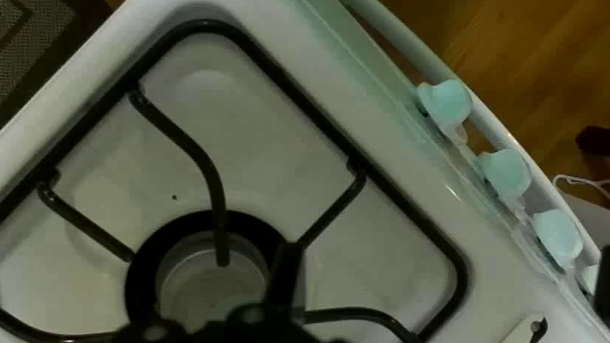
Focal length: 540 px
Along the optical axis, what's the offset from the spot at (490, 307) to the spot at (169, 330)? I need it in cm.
-22.5

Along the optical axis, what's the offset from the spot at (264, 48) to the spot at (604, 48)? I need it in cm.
93.6

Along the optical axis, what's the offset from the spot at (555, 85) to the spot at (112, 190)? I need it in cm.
-90.8

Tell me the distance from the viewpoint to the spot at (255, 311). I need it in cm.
11.5

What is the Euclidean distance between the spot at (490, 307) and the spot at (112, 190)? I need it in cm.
23.5

